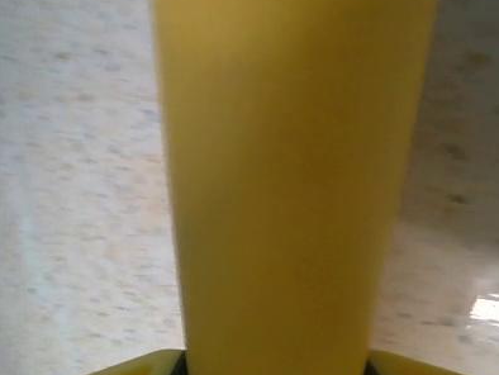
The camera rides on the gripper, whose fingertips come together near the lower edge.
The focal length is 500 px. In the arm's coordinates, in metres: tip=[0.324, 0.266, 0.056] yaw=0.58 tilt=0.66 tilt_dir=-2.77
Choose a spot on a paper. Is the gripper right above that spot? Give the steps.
Paper: pixel (288, 198)
Where the gripper would land: (271, 373)
Offset right in the image ≈ 0.014 m
Offset up in the image ≈ 0.042 m
Image right, in the arm's axes = (cos(yaw), sin(yaw)) = (cos(0.58), sin(0.58)) = (0.836, 0.548)
Image up, in the arm's axes = (-sin(yaw), cos(yaw)) = (-0.548, 0.836)
Move = offset right × image right + offset up × image up = 0.014 × (0.836, 0.548) + 0.042 × (-0.548, 0.836) = (-0.011, 0.043) m
New position = tip + move = (0.324, 0.266) + (-0.011, 0.043) = (0.313, 0.309) m
Length of the move = √((-0.011)² + 0.043²) = 0.044 m
Lined up (within 0.02 m)? 0.044 ≥ 0.02, so no
